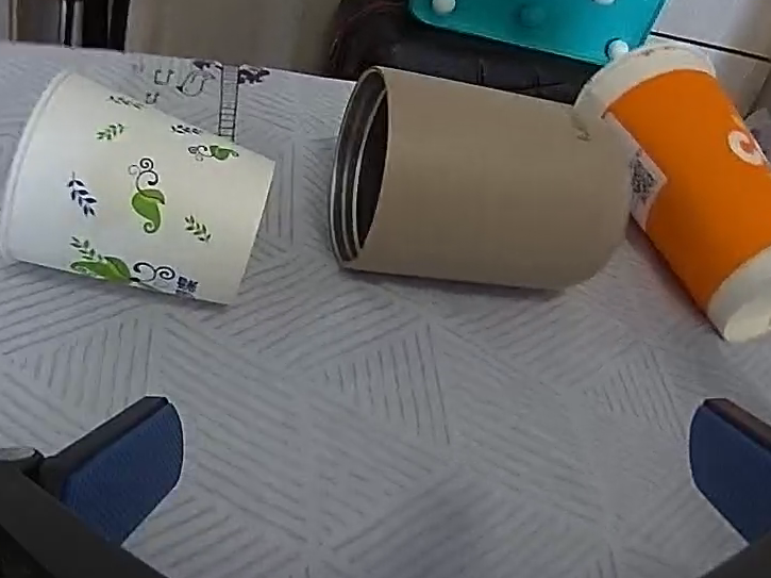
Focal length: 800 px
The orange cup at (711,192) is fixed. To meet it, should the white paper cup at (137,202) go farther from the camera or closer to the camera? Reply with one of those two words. Farther.
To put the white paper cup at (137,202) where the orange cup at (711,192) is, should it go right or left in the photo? Right.
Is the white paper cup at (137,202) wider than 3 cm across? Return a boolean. True
